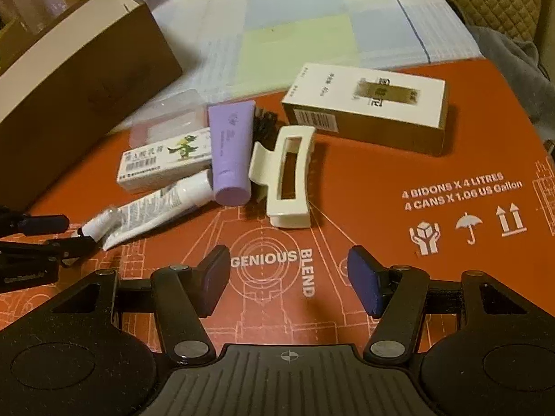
Not the length, the width: how wide is the purple tube @ column 231, row 122? No need to be exact.
3 centimetres
Say how far the white tube @ column 191, row 193 is from the purple tube @ column 231, row 122. No need to be exact.
7 centimetres
